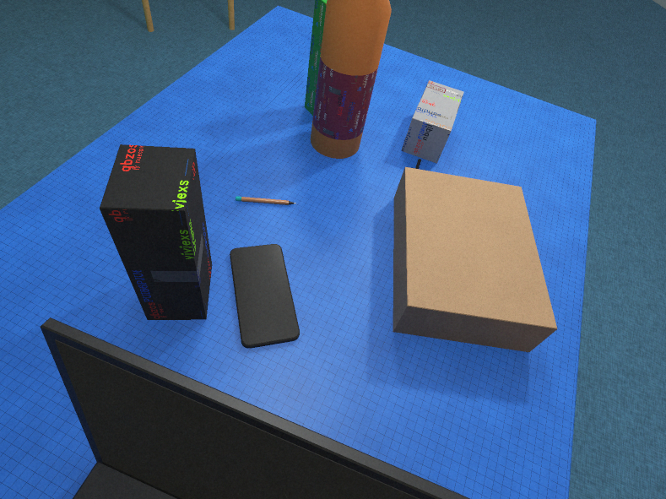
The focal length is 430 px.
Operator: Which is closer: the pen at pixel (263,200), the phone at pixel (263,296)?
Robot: the phone
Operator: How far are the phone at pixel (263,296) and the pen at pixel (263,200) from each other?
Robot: approximately 16.8 cm
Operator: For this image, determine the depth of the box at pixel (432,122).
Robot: approximately 71.6 cm
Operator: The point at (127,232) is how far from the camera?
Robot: approximately 38.4 cm
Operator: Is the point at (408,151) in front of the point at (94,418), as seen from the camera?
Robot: nope
